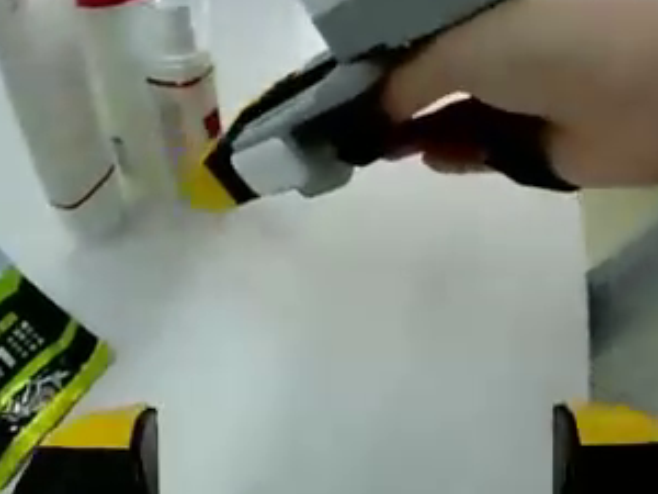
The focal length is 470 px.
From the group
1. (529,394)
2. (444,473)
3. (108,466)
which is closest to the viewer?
(108,466)

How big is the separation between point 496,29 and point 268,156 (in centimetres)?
9.1

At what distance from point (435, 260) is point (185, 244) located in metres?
0.132

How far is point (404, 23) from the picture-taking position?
0.385 ft

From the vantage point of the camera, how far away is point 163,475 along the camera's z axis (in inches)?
6.17

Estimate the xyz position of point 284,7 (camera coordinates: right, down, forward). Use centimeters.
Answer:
(-5.6, -28.9, 51.0)

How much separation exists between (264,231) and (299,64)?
21.1 cm

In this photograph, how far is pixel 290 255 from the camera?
0.778 ft

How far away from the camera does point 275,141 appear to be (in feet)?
0.514

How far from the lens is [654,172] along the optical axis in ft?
0.331

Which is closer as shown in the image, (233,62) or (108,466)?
(108,466)

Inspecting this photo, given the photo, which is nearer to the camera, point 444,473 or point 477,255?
point 444,473

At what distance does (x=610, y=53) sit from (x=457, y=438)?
150 mm

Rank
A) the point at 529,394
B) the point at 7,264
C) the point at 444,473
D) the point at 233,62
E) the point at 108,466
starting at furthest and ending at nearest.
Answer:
the point at 233,62 > the point at 7,264 > the point at 529,394 > the point at 444,473 > the point at 108,466

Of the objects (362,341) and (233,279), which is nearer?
(362,341)

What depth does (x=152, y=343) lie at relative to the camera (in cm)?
19.7

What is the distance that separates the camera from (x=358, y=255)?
0.239m

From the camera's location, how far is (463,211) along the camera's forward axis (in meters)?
0.265

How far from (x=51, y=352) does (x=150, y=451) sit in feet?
0.404

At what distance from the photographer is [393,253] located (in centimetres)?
24.0

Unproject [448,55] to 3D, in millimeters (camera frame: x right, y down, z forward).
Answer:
(33, -52, 116)

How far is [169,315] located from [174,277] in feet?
0.075

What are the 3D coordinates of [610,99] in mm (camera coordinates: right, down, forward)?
(70, -35, 96)
